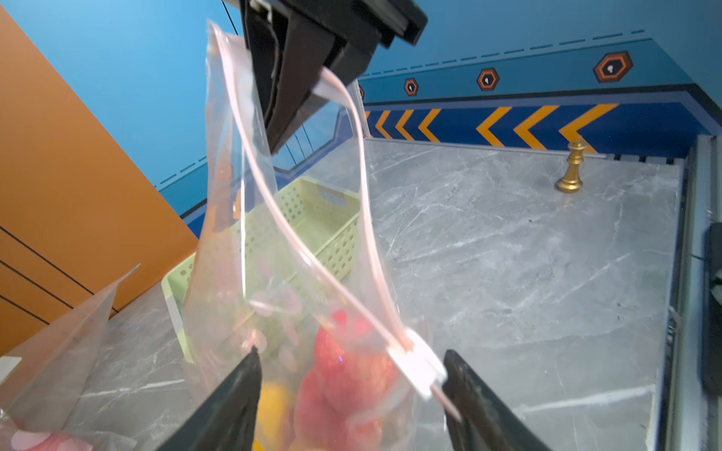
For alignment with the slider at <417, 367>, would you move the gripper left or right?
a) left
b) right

b) right

